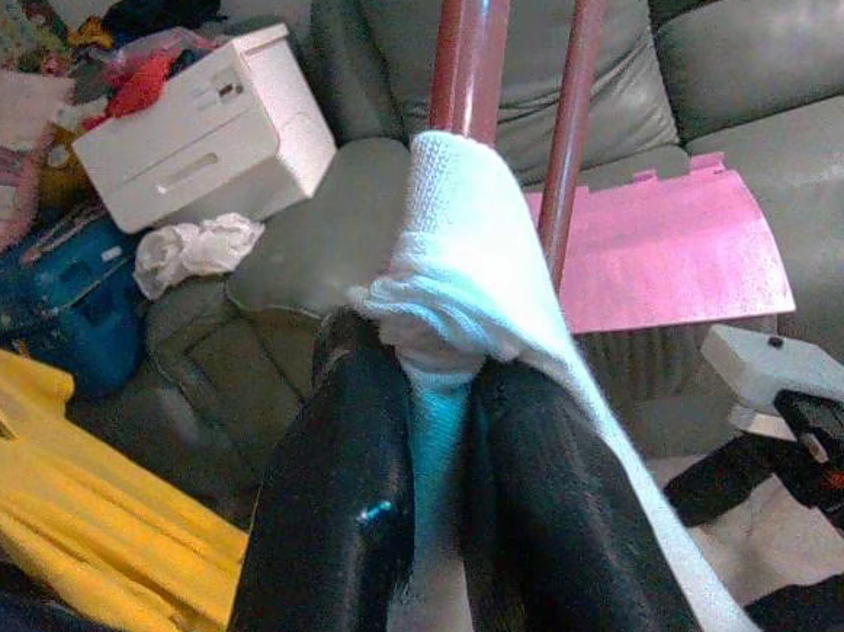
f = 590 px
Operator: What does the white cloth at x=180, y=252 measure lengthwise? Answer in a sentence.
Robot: My estimate is 24.5 cm.
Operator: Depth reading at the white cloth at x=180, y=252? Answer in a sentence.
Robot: That's 99.9 cm.
